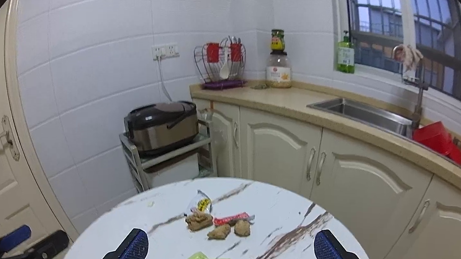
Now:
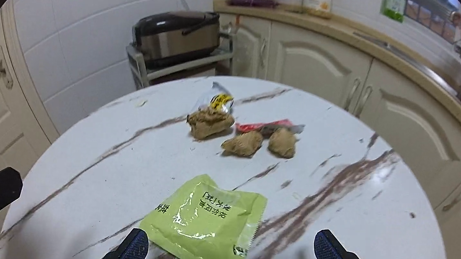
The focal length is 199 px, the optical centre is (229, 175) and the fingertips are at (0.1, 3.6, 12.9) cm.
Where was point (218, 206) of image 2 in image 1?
out of view
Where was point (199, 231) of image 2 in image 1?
out of view
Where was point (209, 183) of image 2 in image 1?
[203, 256]
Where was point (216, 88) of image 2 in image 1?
[199, 194]
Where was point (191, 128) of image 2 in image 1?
[188, 224]
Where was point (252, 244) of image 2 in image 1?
out of view
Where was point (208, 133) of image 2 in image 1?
[199, 226]
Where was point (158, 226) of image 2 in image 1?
out of view
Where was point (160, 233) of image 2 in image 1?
out of view
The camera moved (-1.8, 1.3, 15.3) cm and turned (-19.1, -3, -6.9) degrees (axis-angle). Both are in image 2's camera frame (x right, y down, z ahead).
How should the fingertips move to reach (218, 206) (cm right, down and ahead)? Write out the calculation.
Same point in image 1: out of view, so can't triangulate
Depth ~ 15.3 cm
Right of the camera = (x - centre x) * depth / focal length = (218 - 229) * 15.3 / 199 = -0.8 cm
Down from the camera = (y - centre y) * depth / focal length = (206 - 175) * 15.3 / 199 = 2.4 cm
Offset = (right, down, depth) - fingertips = (-0.8, 2.4, 15.3) - (0.1, 3.6, 12.9) = (-0.9, -1.2, 2.4) cm
Is that point where the fingertips would close? no
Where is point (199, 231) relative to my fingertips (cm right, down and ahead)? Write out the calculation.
Same point in image 1: out of view, so can't triangulate
Depth ~ 14.0 cm
Right of the camera ~ -2.2 cm
Down from the camera ~ 4.1 cm
Offset = (right, down, depth) - fingertips = (-2.2, 4.1, 14.0) - (0.1, 3.6, 12.9) = (-2.3, 0.5, 1.1) cm
Is that point where the fingertips would close? maybe
